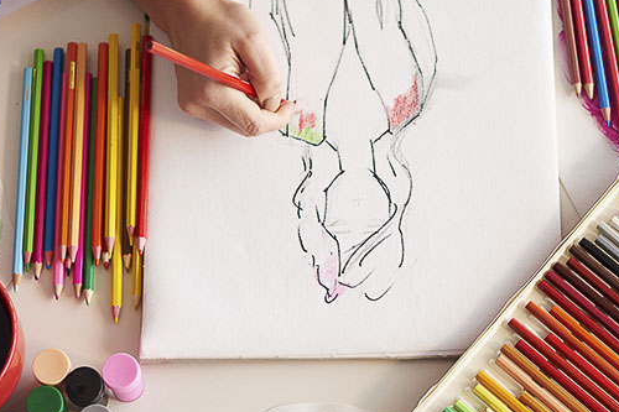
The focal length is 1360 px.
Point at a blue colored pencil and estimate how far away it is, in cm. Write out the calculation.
Position in the image: (52, 156)
Endpoints: (47, 266), (58, 47)
Size in the image = √((58 - 47)² + (266 - 47)²) = 219 px
Physical size ≈ 16.8 cm
Depth = focal length × physical size / size in the image = 1360 × 16.8 / 219 = 104.3 cm
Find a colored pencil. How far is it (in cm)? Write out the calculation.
Position in the image: (24, 173)
Endpoints: (15, 288), (29, 67)
Size in the image = √((29 - 15)² + (288 - 67)²) = 221 px
Physical size ≈ 16.9 cm
Depth = focal length × physical size / size in the image = 1360 × 16.9 / 221 = 104.0 cm
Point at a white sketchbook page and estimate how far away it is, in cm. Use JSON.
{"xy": [442, 114], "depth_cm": 104.8}
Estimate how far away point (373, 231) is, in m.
1.02
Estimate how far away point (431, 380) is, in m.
0.99
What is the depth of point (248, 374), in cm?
99.8
